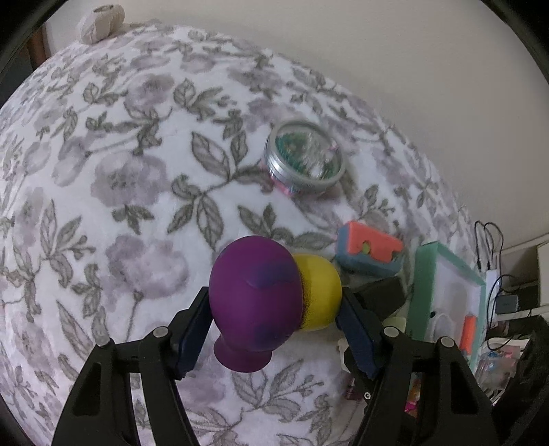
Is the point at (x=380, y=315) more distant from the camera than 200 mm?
Nope.
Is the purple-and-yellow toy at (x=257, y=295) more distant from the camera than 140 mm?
Nope.
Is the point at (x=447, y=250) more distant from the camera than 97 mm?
Yep.
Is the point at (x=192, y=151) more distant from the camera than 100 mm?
Yep.
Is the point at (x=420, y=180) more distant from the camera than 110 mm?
Yep.
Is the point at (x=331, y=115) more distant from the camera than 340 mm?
Nope.
